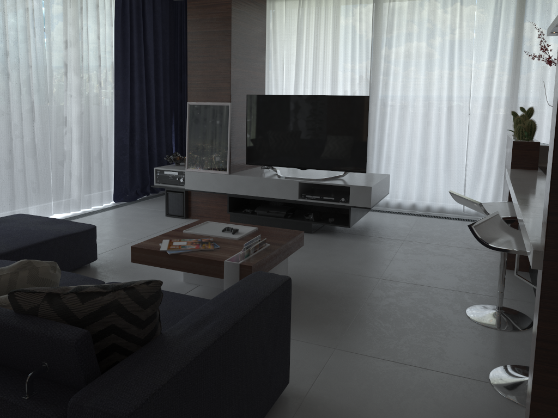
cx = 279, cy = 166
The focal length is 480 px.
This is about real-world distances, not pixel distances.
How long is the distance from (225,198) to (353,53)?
7.57 feet

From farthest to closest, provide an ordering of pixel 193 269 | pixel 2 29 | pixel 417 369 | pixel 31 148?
pixel 31 148
pixel 2 29
pixel 193 269
pixel 417 369

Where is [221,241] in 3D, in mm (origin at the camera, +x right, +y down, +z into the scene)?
(-357, 468, 2990)

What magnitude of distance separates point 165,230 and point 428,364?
9.52ft

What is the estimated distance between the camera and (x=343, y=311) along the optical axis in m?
2.81

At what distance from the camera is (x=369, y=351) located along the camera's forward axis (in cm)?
235

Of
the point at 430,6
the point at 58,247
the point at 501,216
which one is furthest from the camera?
the point at 430,6

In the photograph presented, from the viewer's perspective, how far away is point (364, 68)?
5660 millimetres

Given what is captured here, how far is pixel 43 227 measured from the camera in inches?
131

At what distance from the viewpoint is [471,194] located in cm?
530

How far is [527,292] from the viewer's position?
3.15 m

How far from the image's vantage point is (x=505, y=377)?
6.95ft

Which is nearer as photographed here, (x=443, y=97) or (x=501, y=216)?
(x=501, y=216)

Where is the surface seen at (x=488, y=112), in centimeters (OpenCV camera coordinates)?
(223, -57, 511)

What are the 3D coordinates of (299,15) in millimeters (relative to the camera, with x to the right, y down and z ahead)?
(255, -1833, 5851)

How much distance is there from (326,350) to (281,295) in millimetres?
673

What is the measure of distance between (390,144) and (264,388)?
419cm

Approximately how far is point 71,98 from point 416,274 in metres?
3.80

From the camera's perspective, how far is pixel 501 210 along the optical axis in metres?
2.66

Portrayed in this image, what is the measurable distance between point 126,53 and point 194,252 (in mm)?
3682

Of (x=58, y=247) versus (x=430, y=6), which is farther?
(x=430, y=6)

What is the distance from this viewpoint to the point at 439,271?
3522mm

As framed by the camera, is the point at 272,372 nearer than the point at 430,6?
Yes
